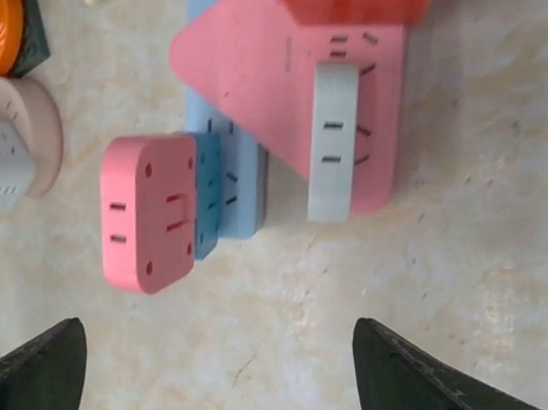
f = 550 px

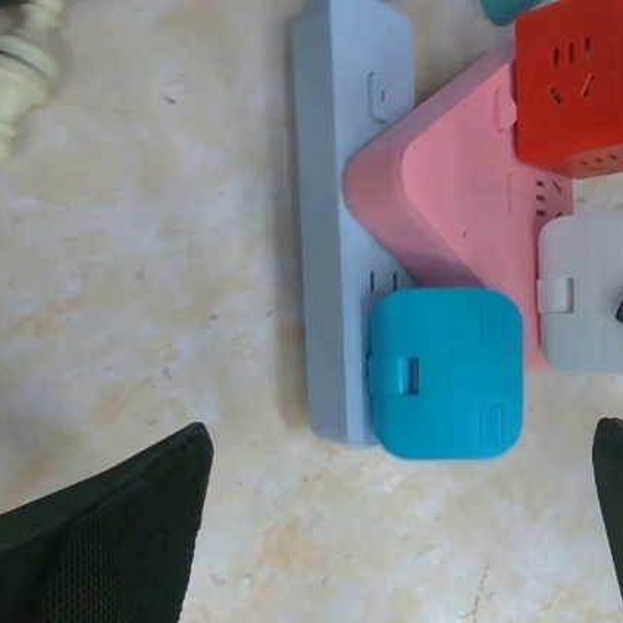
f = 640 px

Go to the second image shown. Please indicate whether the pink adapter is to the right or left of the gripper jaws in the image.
Right.
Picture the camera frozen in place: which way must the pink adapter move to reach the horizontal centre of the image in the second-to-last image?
Right.
